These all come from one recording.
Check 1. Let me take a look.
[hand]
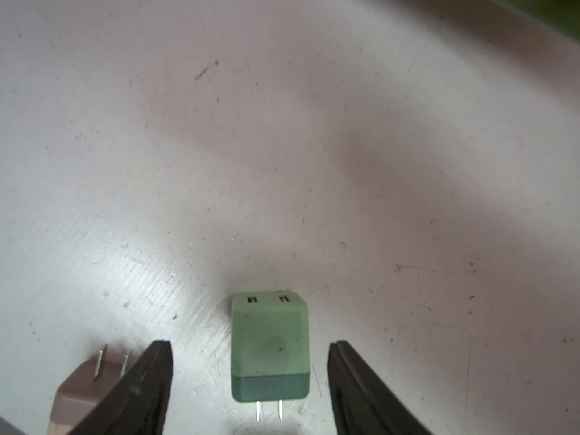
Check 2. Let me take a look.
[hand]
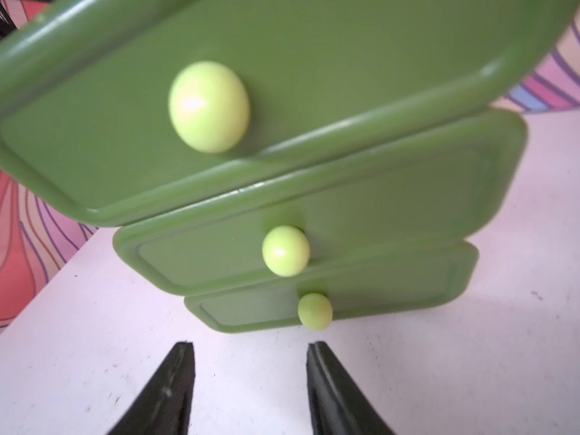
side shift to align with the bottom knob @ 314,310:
right 3.8 centimeters
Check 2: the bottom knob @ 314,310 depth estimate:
16.4 centimeters
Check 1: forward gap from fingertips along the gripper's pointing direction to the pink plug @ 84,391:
0.8 centimeters
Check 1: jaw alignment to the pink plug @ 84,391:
left 8.5 centimeters, then down 3.7 centimeters
